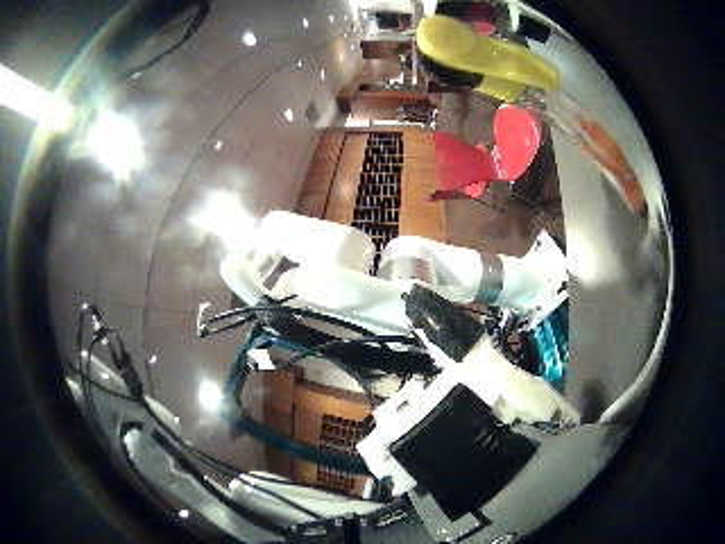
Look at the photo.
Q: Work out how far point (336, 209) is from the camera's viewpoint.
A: About 124.0 inches
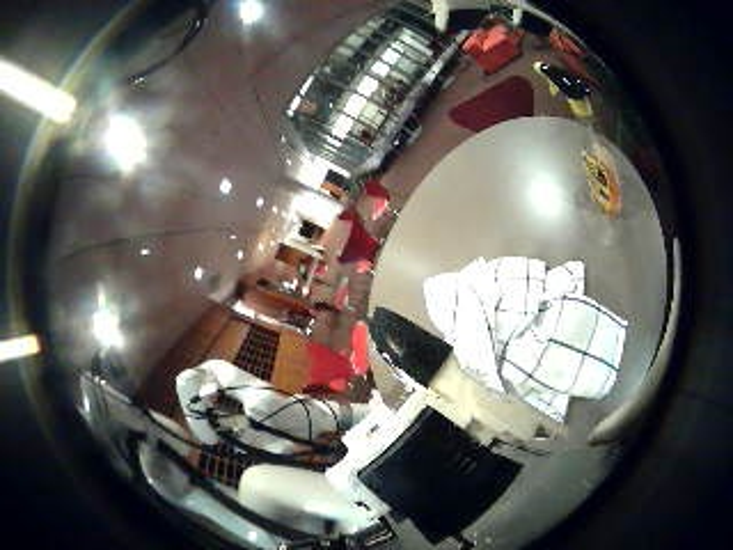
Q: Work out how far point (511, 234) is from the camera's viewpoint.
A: About 11.2 inches
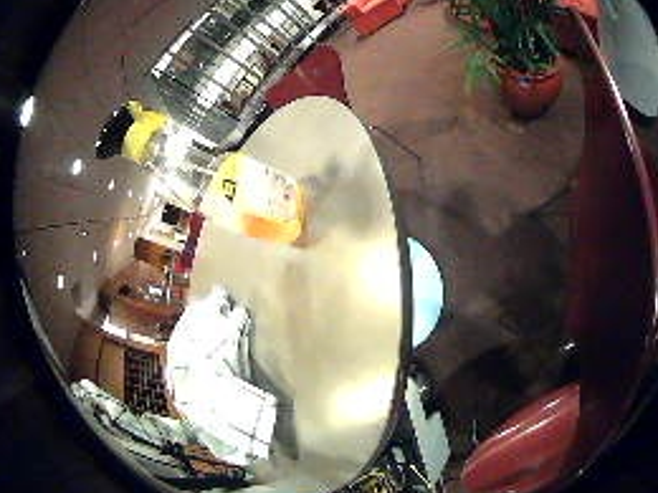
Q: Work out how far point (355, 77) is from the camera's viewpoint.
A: About 65.7 inches
